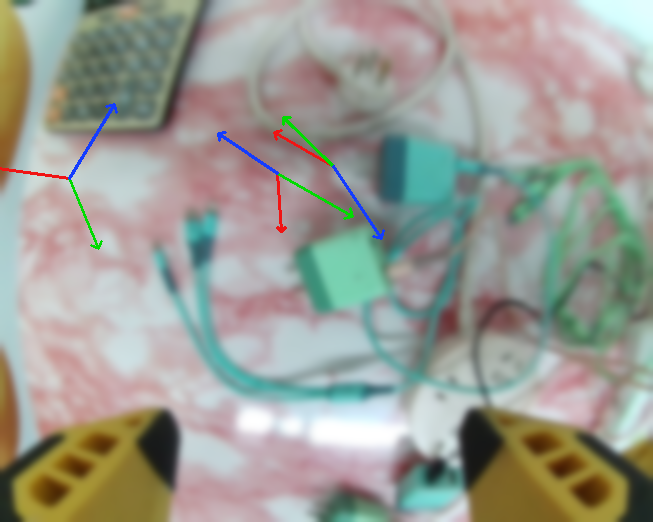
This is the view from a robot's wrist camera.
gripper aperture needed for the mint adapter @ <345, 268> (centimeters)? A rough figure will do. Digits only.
5

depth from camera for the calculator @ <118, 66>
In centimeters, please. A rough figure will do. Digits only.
20

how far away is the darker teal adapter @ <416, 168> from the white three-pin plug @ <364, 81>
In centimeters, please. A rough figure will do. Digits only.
6

